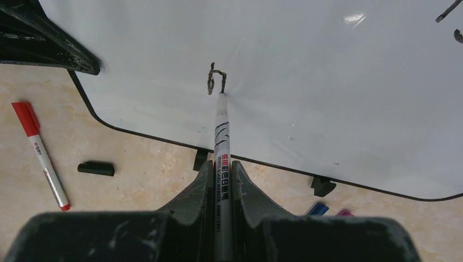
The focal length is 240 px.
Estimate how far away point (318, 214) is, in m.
0.304
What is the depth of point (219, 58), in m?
0.159
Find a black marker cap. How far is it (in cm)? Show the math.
Pixel: (97, 167)
Edges: (78, 165), (114, 170)
Span in the image = sqrt((114 - 78)**2 + (170 - 165)**2) = 36 px
Real span ~ 4.3 cm
Depth = focal length * real span / span in the image = 240 * 4.3 / 36 = 28.7 cm
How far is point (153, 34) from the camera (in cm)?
15.1
